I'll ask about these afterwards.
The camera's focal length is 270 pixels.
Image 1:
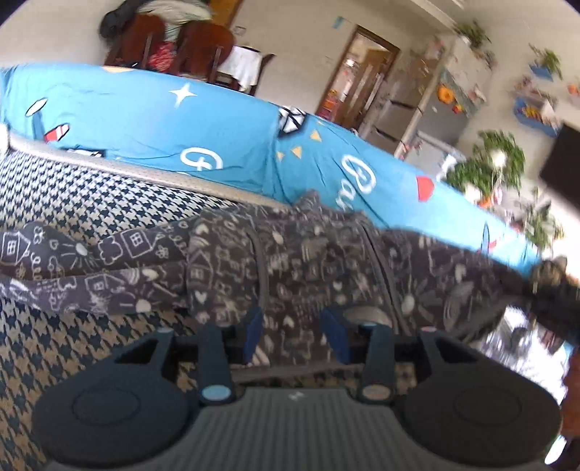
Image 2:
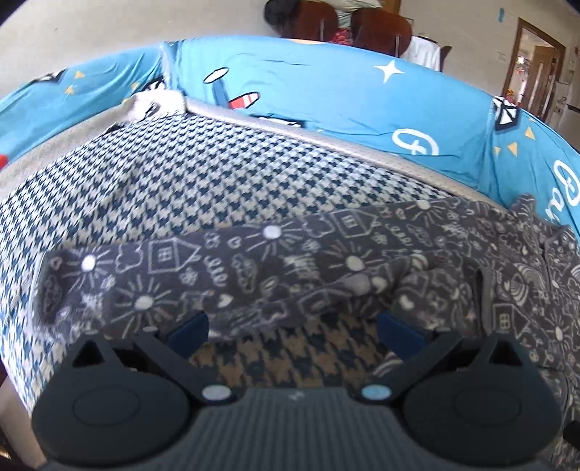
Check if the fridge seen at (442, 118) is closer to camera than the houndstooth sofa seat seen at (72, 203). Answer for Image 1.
no
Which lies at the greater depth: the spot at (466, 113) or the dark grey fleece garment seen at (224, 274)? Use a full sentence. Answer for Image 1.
When the spot at (466, 113) and the dark grey fleece garment seen at (224, 274) are compared by camera distance, the farther is the spot at (466, 113).
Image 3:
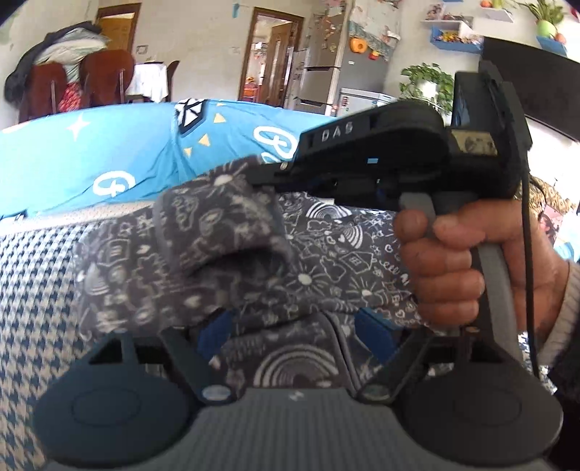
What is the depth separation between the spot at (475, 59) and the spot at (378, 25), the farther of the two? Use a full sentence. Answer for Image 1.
Subtracting the depth of the spot at (475, 59) from that of the spot at (378, 25) gives 4.6 ft.
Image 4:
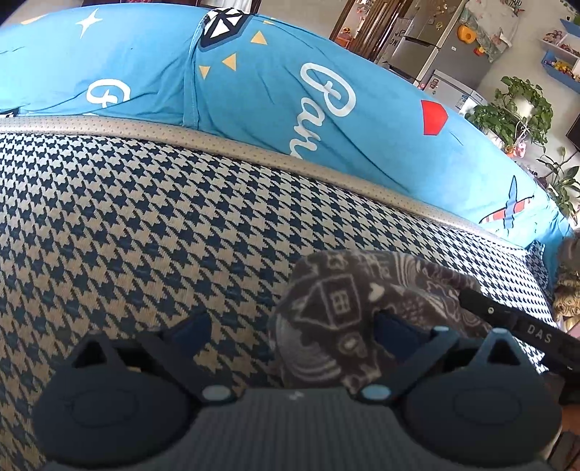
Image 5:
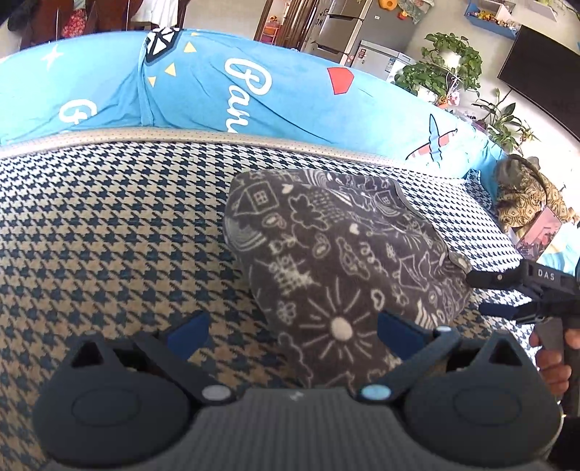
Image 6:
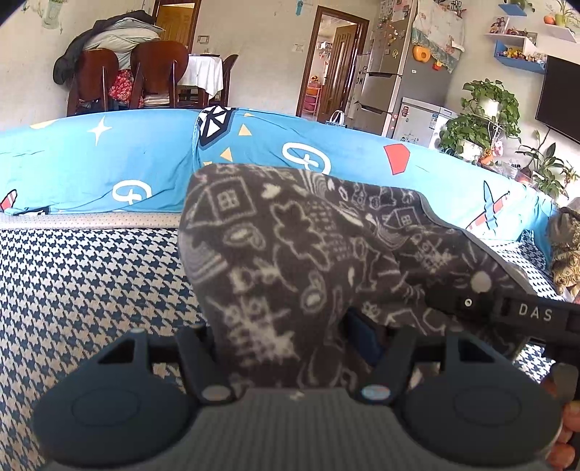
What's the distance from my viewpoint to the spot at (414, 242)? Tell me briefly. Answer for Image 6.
The spot at (414, 242) is at a depth of 0.6 ft.
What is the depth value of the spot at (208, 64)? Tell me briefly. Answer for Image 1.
The depth of the spot at (208, 64) is 4.1 ft.
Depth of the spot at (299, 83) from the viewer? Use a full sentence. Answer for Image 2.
The spot at (299, 83) lies at roughly 1.4 ft from the camera.
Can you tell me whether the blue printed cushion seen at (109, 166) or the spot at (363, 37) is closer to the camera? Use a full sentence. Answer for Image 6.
In the depth comparison of the blue printed cushion seen at (109, 166) and the spot at (363, 37), the closer one is the blue printed cushion seen at (109, 166).
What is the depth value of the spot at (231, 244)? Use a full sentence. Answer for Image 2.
Along the camera's viewing axis, the spot at (231, 244) is 0.8 ft out.
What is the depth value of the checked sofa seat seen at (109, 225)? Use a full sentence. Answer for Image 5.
Measured from the camera, the checked sofa seat seen at (109, 225) is 0.8 ft away.
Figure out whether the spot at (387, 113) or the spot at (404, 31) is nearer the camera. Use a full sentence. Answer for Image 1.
Of the spot at (404, 31) and the spot at (387, 113), the camera is closer to the spot at (387, 113).
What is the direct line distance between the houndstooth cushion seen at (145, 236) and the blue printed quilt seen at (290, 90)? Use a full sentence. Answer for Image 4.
The segment joining the houndstooth cushion seen at (145, 236) and the blue printed quilt seen at (290, 90) has a length of 0.8 ft.
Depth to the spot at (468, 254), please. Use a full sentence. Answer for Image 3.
In camera coordinates, the spot at (468, 254) has a depth of 0.4 ft.
